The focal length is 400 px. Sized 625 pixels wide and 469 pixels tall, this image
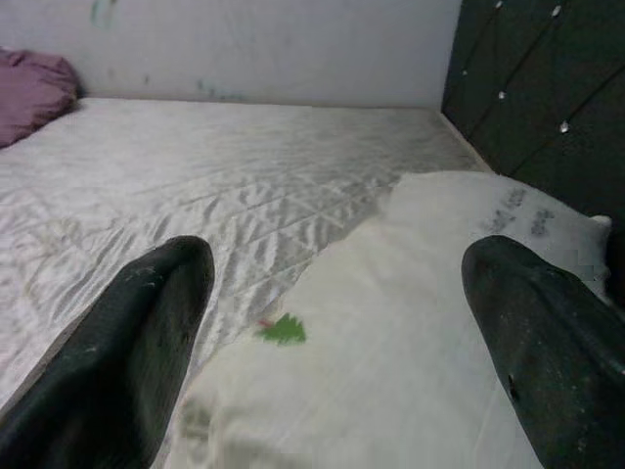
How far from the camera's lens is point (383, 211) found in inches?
20.20

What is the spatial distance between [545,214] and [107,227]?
0.679 m

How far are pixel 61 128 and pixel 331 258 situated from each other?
1.019 m

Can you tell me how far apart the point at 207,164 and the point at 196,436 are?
2.244 ft

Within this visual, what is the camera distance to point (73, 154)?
952 millimetres

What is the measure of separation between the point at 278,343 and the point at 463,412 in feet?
0.484

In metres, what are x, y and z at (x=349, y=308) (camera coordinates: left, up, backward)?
(-0.032, -0.064, -0.346)

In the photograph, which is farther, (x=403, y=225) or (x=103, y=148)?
(x=103, y=148)

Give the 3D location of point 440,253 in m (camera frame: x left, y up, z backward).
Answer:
(-0.126, -0.018, -0.392)

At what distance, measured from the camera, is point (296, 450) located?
27.5cm

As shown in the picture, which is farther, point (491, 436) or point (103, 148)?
point (103, 148)

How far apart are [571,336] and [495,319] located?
25 millimetres

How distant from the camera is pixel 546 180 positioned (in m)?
0.729

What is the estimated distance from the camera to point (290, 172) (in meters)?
0.898

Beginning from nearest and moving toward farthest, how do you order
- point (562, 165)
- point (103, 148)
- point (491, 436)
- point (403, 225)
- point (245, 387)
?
point (491, 436) < point (245, 387) < point (403, 225) < point (562, 165) < point (103, 148)

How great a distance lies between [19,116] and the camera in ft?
3.513

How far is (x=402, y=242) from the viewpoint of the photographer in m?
0.416

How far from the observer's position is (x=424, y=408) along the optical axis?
27.1 centimetres

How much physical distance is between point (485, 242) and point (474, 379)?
0.225 metres

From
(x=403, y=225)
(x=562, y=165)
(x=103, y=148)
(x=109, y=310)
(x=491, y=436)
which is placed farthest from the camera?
(x=103, y=148)

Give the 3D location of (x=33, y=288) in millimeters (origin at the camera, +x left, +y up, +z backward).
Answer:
(399, -77, -570)

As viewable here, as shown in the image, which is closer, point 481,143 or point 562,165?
point 562,165

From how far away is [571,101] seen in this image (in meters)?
0.667
